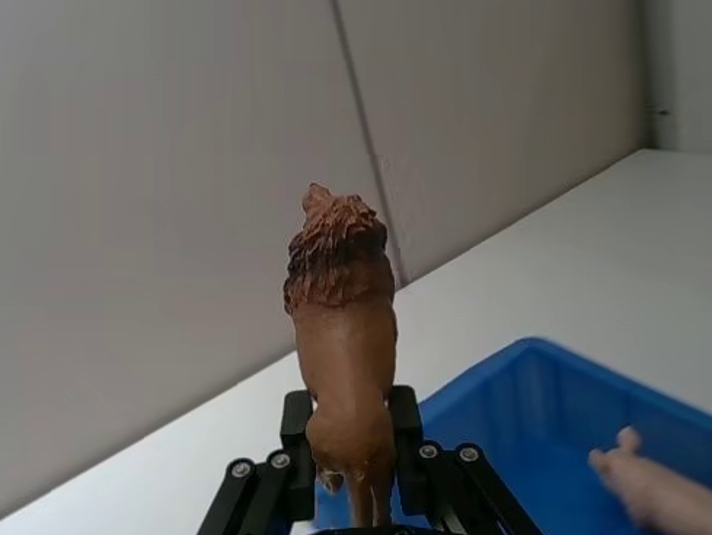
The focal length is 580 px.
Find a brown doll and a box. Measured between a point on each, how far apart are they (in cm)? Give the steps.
Brown doll: at (344, 341), depth ≈ 16.7 cm
Box: at (520, 385), depth ≈ 35.4 cm
Difference across the image ≈ 13.2 cm
Depth difference = 35.4 - 16.7 = 18.7 cm
Total distance = sqrt(difference across the image^2 + depth difference^2) = sqrt(13.2^2 + 18.7^2) = 22.9 cm
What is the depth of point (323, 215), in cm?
17.5
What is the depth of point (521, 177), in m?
0.683
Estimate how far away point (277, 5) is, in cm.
48.5
